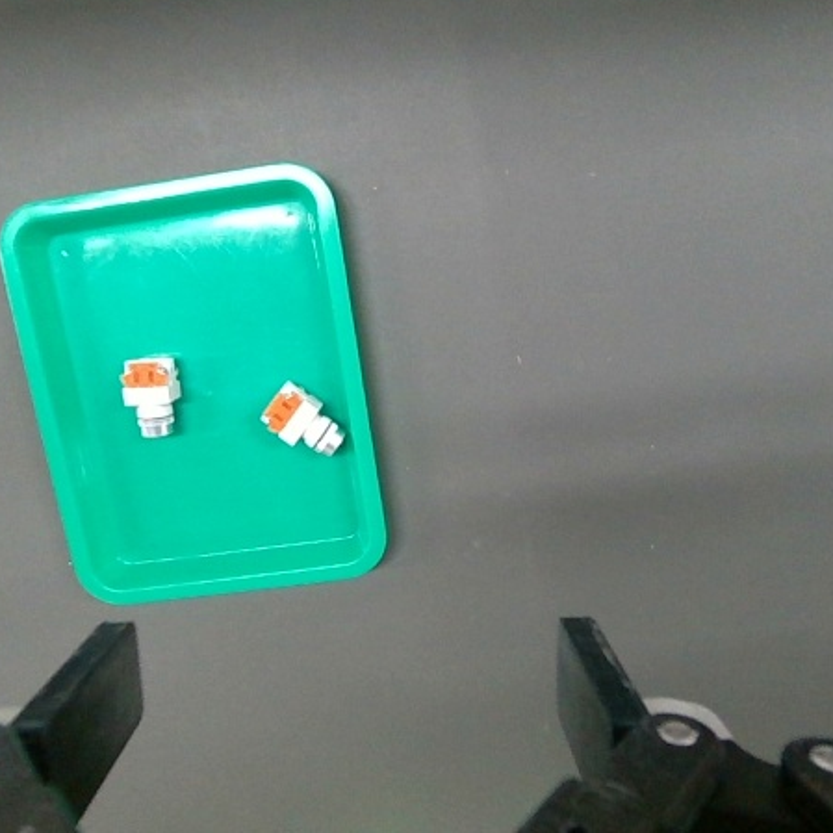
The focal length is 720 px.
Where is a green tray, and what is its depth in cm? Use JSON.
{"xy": [216, 271], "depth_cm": 57.4}
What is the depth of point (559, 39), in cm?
53.2
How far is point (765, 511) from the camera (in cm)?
59.5
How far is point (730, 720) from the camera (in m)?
0.634
